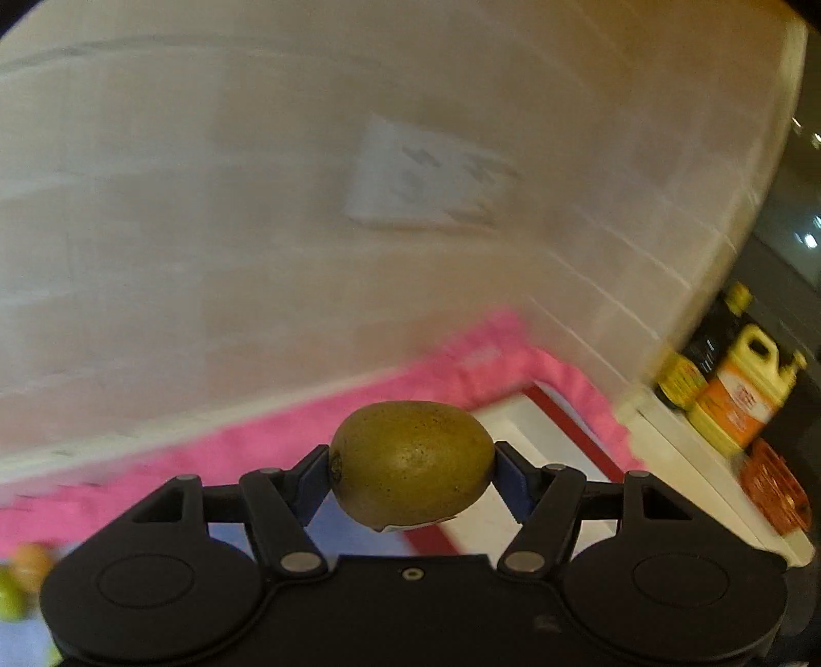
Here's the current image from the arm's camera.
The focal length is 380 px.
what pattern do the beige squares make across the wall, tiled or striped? tiled
I'd like to know which is nearer the camera: the thing located at column 411, row 462 or the dark bottle located at column 719, row 329. Pretty sure it's the thing located at column 411, row 462.
What's the minimum gripper opening that fits around the thing located at column 411, row 462? Use millimetres. A rough figure will do. About 58 millimeters.
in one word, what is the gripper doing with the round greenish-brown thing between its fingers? holding
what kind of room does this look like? kitchen
